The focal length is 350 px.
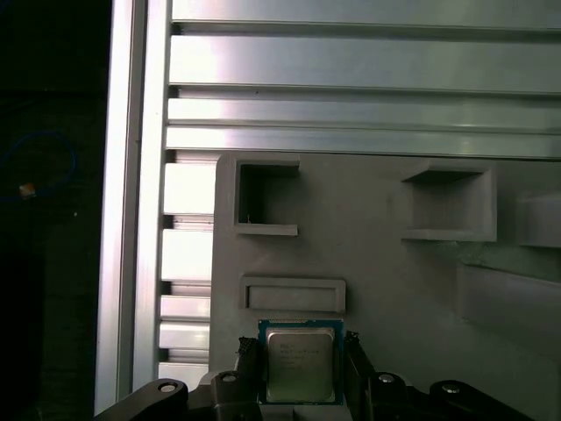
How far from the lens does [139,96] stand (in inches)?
8.48

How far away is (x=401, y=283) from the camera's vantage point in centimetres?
20.0

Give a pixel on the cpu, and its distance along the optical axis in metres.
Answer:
(300, 363), 0.143 metres

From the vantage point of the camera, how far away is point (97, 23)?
43.66 inches

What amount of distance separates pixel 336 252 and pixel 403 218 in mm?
44

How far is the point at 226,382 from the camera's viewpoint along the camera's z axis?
0.351 feet

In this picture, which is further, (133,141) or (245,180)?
(133,141)

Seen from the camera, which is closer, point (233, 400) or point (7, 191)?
point (233, 400)

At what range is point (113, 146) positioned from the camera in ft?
0.69

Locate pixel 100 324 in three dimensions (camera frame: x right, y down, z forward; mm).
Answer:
(-109, 66, 207)

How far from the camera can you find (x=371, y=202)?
0.20 meters

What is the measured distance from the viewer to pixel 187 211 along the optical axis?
0.21 m

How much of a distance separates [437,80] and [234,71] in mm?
125

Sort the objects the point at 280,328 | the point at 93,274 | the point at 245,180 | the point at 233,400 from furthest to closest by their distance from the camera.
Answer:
1. the point at 93,274
2. the point at 245,180
3. the point at 280,328
4. the point at 233,400

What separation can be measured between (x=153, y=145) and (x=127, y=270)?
0.08 metres

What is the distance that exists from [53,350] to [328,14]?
4.107 feet

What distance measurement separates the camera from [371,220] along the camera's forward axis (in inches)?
7.93

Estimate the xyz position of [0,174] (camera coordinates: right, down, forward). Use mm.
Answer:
(-892, -129, 1090)
